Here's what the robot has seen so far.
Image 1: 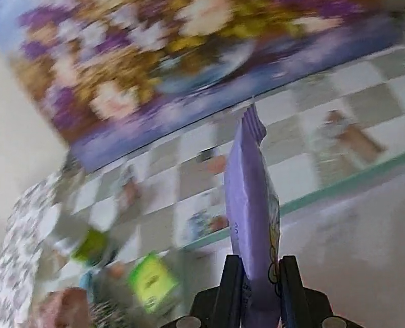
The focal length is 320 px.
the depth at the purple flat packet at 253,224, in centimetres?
10.1
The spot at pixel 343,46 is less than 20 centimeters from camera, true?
no
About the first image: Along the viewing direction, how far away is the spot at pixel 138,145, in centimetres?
55.5
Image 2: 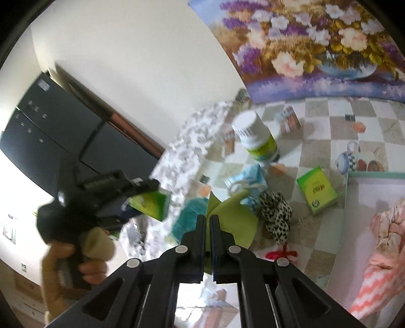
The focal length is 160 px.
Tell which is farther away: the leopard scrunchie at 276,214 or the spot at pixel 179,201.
spot at pixel 179,201
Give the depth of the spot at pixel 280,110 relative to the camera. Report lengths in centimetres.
34.8
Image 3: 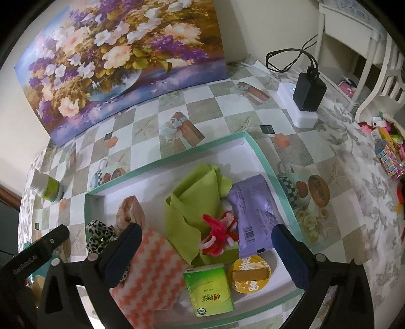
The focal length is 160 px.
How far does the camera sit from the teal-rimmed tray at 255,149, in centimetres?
20.2
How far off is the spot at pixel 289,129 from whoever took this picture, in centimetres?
24.8
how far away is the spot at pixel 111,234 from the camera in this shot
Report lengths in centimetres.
16.4
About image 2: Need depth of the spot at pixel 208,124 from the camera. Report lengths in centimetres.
55.7
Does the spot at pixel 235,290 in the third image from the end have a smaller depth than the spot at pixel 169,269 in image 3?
yes
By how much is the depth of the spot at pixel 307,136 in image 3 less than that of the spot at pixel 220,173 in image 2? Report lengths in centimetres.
14.1
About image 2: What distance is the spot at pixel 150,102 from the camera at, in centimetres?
87.6
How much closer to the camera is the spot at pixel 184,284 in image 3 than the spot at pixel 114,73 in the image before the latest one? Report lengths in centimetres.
52.5
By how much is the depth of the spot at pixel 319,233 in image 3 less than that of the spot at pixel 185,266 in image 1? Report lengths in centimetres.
15.0
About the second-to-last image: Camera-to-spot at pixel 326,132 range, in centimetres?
23.1
